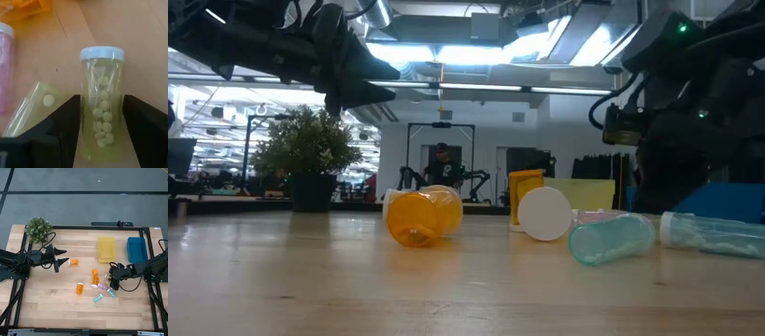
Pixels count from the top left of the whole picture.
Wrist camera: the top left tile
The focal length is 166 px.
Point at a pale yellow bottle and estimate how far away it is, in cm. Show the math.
Pixel: (31, 113)
Edges: (5, 128), (55, 87)
Apparent span = √((55 - 5)² + (128 - 87)²) = 65 px
Actual span ≈ 4.7 cm
Distance from the camera = focal length × actual span / apparent span = 166 × 4.7 / 65 = 12.0 cm
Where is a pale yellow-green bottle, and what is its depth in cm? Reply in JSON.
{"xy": [101, 86], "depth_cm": 9.9}
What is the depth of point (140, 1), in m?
0.121
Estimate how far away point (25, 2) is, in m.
0.120
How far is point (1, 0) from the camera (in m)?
0.122
